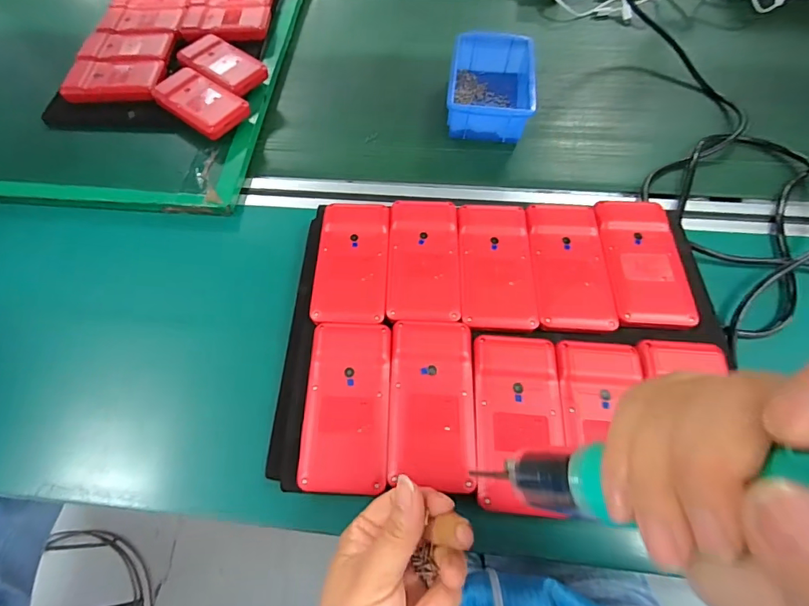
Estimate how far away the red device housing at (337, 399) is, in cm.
33.0
